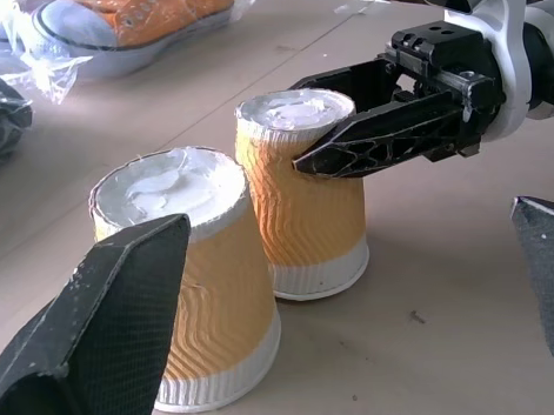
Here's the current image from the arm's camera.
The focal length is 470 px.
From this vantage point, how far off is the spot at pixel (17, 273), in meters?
roughly 0.256 meters

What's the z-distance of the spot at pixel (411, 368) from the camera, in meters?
roughly 0.199 meters

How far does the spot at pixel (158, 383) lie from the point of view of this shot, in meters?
roughly 0.083 meters

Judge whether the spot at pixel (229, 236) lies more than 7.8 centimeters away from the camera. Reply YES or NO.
YES

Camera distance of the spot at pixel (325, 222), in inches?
roughly 8.5 inches

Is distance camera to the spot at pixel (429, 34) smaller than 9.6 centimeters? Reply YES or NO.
NO

